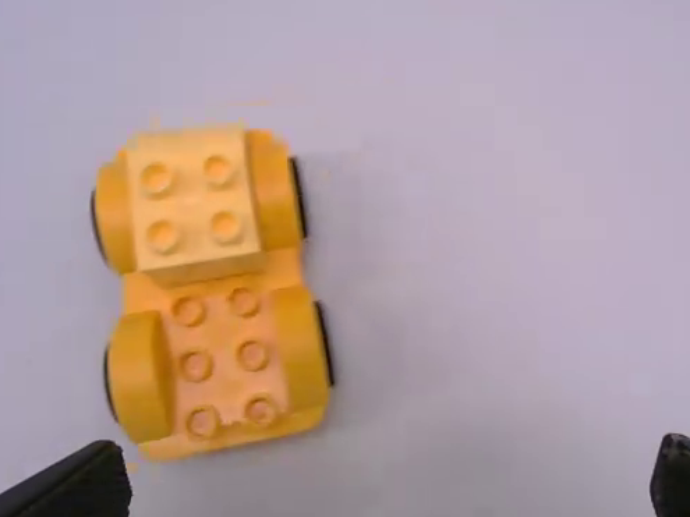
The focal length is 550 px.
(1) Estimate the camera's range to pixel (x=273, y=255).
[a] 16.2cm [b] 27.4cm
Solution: a
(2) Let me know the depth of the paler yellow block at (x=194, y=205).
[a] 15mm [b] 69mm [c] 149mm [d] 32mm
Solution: c
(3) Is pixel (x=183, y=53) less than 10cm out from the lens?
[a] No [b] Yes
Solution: a
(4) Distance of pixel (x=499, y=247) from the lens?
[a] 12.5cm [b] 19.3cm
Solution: b
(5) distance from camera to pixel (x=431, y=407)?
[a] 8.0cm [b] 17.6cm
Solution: b
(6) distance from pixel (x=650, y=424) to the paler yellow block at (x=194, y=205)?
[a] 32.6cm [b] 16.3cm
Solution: b
